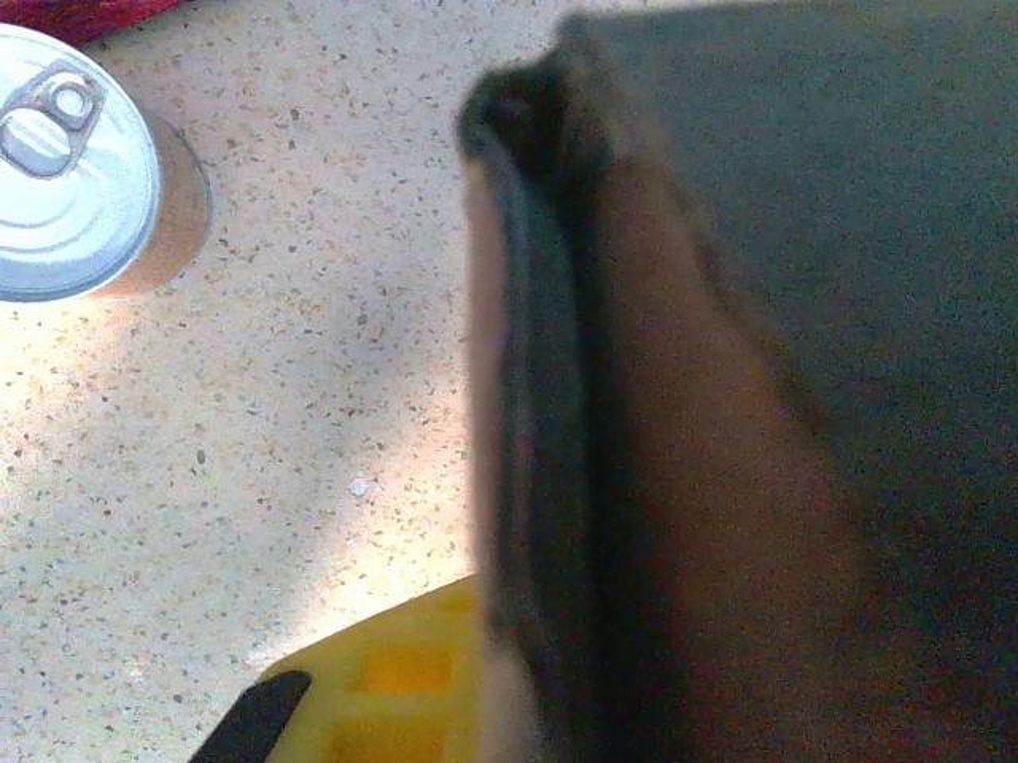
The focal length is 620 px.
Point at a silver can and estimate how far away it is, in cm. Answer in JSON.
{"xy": [104, 189], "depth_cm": 17.7}
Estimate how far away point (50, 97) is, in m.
0.170
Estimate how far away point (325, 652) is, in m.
0.067
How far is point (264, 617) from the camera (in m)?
0.264
